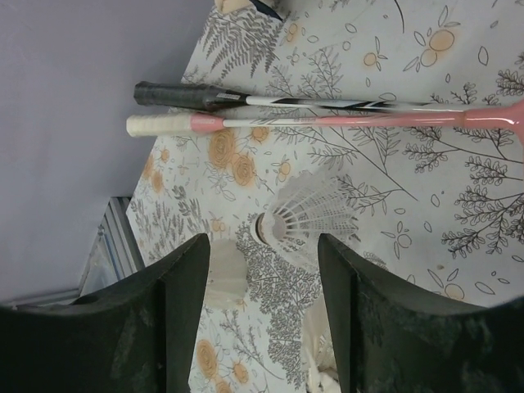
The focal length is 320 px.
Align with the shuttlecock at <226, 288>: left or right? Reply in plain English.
left
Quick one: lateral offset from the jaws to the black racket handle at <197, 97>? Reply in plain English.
Probably 62 mm to the left.
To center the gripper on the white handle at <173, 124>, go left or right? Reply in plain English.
The answer is left.
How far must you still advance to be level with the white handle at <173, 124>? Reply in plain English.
Around 197 mm to go.
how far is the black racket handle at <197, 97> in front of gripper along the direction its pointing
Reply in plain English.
190 mm more.
